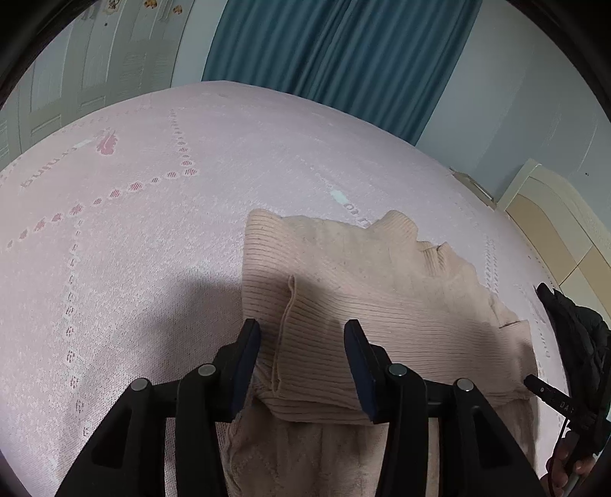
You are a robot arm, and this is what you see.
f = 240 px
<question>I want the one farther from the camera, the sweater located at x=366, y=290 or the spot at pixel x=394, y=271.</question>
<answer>The spot at pixel x=394, y=271.</answer>
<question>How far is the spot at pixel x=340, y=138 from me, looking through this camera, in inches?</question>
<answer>About 23.1 inches.</answer>
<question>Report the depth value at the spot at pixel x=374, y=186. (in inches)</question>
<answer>About 15.9 inches.</answer>
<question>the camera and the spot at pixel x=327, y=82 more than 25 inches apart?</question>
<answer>Yes.</answer>
